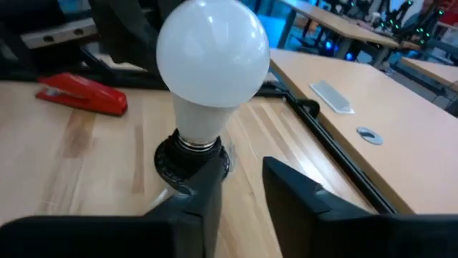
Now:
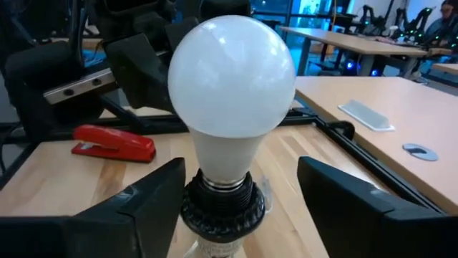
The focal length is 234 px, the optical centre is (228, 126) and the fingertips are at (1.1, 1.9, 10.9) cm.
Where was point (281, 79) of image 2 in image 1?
[256, 61]
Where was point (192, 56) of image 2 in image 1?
[181, 29]
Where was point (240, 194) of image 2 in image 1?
[210, 154]
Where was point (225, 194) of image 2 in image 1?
[197, 153]
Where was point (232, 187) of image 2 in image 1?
[203, 147]
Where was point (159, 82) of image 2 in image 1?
[144, 42]
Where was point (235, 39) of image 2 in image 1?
[222, 20]
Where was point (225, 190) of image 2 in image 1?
[197, 150]
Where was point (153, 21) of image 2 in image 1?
out of view
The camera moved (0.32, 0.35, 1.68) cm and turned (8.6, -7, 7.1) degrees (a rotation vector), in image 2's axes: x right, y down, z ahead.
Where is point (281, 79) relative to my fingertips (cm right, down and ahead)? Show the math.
In image 1: (256, 61)
Lens distortion: small
Without the rotation = (256, 61) rotated by (-8.6, 7, -7.1) degrees = (278, 92)
Parallax in y = 92 - 79 = 13 px
Pixels from centre = 92 - 126 = -34 px
Depth = (focal length * move down - pixels from centre * move ahead) / parallax = (234 * 0.35 - (-34) * 1.68) / 13 = (81.9 - (-57.12)) / 13 = 139.02 / 13 = 10.7 cm
Right of the camera = (x - centre x) * depth / focal length = (281 - 228) * 10.7 / 234 = 2.4 cm
Down from the camera = (y - centre y) * depth / focal length = (79 - 126) * 10.7 / 234 = -2.1 cm
Offset = (right, down, depth) - fingertips = (2.4, -2.1, 10.7) - (1.1, 1.9, 10.9) = (1.3, -4.0, -0.2) cm
Would closing now pinch that exact spot? no
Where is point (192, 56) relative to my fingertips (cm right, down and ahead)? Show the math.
In image 1: (181, 29)
Lens distortion: small
Without the rotation = (181, 29) rotated by (-8.6, 7, -7.1) degrees = (203, 74)
Parallax in y = 74 - 56 = 18 px
Pixels from centre = 74 - 126 = -52 px
Depth = (focal length * move down - pixels from centre * move ahead) / parallax = (234 * 0.35 - (-52) * 1.68) / 18 = (81.9 - (-87.36)) / 18 = 169.26 / 18 = 9.4 cm
Right of the camera = (x - centre x) * depth / focal length = (192 - 228) * 9.4 / 234 = -1.4 cm
Down from the camera = (y - centre y) * depth / focal length = (56 - 126) * 9.4 / 234 = -2.8 cm
Offset = (right, down, depth) - fingertips = (-1.4, -2.8, 9.4) - (1.1, 1.9, 10.9) = (-2.5, -4.7, -1.5) cm
Would closing now pinch that exact spot? no
